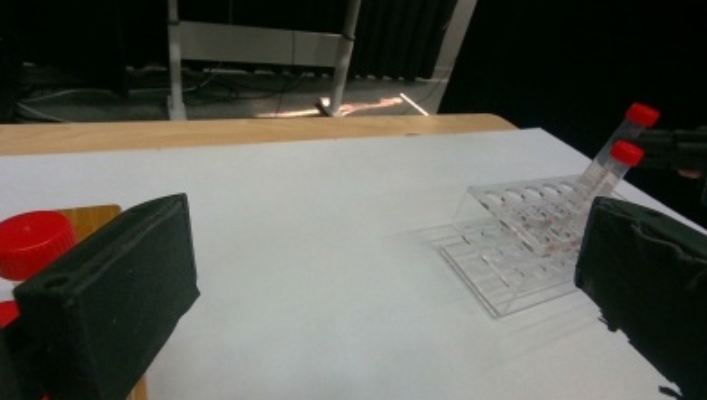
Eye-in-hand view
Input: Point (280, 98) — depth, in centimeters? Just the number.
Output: 204.3
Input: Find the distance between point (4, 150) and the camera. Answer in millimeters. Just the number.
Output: 366
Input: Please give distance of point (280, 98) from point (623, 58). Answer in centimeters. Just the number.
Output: 150.1
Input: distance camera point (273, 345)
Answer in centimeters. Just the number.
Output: 24.7
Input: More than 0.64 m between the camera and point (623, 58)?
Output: Yes
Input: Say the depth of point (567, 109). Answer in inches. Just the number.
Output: 47.1
